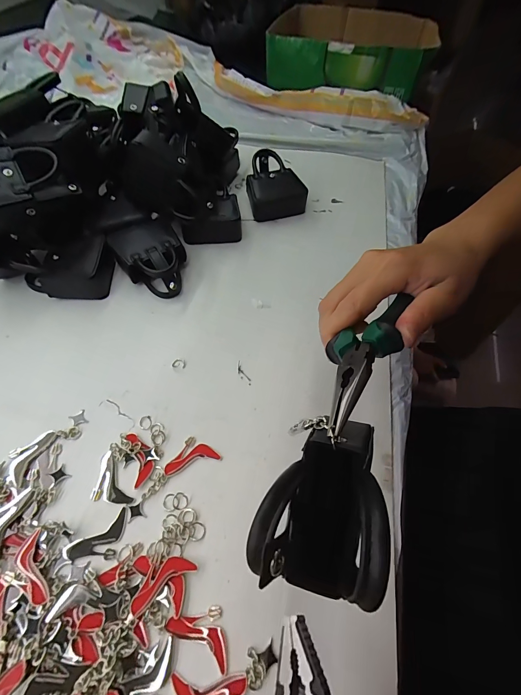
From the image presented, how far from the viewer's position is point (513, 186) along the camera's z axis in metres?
0.29

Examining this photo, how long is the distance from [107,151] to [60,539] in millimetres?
420

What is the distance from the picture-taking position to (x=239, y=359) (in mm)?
326

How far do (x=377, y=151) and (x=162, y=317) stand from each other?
0.48 m

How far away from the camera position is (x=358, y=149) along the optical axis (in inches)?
21.59

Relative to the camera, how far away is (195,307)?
366 mm

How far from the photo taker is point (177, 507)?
253 millimetres

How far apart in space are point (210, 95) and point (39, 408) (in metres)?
0.70

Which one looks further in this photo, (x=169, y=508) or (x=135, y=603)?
(x=169, y=508)

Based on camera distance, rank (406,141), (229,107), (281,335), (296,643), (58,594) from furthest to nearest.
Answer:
(229,107) → (406,141) → (281,335) → (58,594) → (296,643)

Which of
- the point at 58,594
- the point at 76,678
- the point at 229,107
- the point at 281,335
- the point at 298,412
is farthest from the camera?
the point at 229,107

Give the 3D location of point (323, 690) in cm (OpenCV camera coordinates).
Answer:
(3.1, 16.7, 15.6)

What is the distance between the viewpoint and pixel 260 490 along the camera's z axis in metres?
0.26

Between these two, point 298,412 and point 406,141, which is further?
point 406,141

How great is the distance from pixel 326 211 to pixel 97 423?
400mm

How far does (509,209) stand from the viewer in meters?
0.26

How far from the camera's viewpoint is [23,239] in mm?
357

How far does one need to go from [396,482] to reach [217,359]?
0.20m

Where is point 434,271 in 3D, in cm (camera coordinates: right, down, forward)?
(11.6, -5.1, 21.3)

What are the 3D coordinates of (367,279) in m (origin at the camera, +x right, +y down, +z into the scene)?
(0.073, -0.047, 0.221)

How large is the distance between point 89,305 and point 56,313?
0.115ft

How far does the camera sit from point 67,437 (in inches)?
11.12

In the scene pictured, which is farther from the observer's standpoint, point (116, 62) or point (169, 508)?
point (116, 62)
